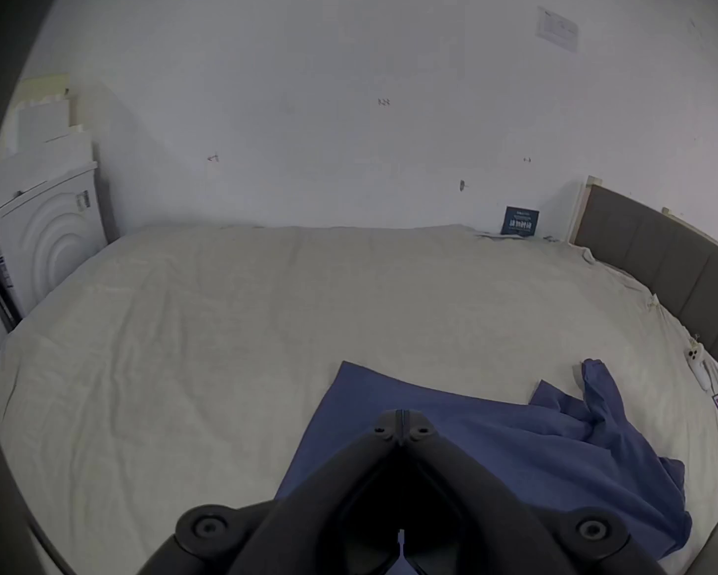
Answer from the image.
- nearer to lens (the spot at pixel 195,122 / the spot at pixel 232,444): The spot at pixel 232,444.
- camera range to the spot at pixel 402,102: 84.0 cm.
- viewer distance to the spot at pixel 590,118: 78.4 cm.
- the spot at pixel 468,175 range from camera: 97.4 cm.
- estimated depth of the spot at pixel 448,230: 100.9 cm.
